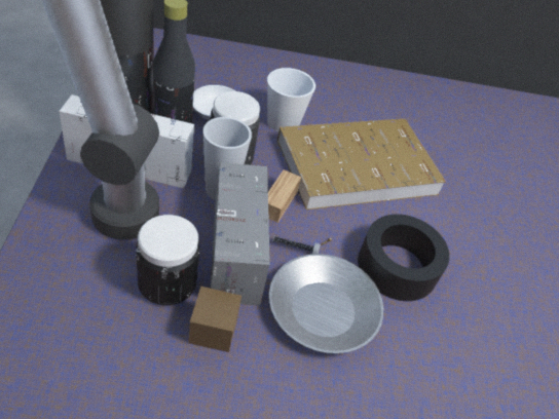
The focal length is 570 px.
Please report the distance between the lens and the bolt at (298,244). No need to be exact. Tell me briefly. About 790 millimeters.
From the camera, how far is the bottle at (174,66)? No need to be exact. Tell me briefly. That's 794 millimeters.
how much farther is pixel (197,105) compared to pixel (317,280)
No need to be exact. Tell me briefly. Pixel (197,105) sits 204 millimeters further back.
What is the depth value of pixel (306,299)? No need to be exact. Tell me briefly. The depth is 742 millimeters.
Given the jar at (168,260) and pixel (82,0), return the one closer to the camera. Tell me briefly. pixel (82,0)
